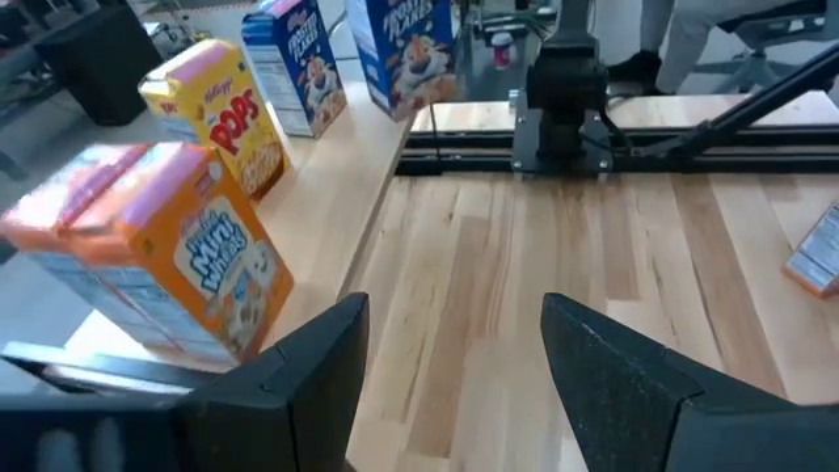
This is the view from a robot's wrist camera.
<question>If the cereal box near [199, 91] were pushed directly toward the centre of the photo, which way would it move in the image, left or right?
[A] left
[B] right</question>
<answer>[B] right</answer>
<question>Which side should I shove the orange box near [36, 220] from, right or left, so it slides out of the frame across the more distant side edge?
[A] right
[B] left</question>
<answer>[B] left</answer>
